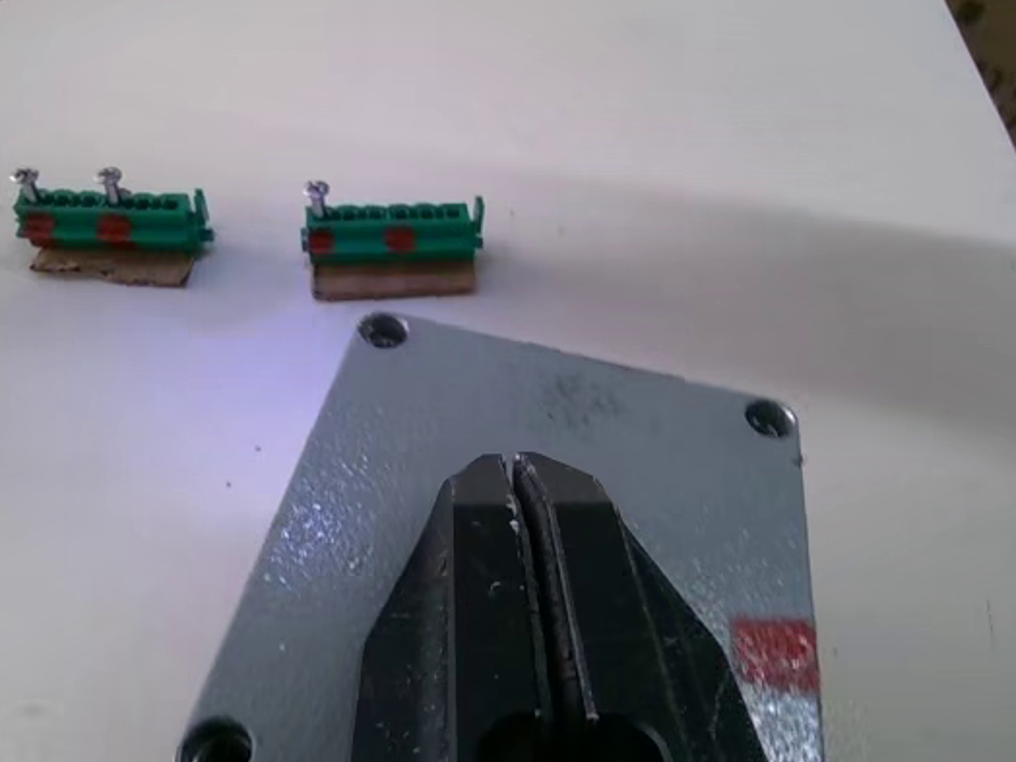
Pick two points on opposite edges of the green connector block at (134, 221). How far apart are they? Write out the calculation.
True span ≈ 4.7 cm
Opposite edges: (18, 223), (206, 220)
Apparent span = √((206 − 18)² + (223 − 220)²) = 188 px
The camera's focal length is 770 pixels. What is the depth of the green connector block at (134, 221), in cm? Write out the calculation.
Distance = focal length × true span ÷ apparent span = 770 × 4.7 ÷ 188 = 19.2 cm
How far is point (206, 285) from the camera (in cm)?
20.2
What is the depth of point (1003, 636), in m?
0.159
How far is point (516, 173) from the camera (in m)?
0.242
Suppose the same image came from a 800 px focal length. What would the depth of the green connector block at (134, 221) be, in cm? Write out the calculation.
Distance = focal length × true span ÷ apparent span = 800 × 4.7 ÷ 188 = 20.0 cm
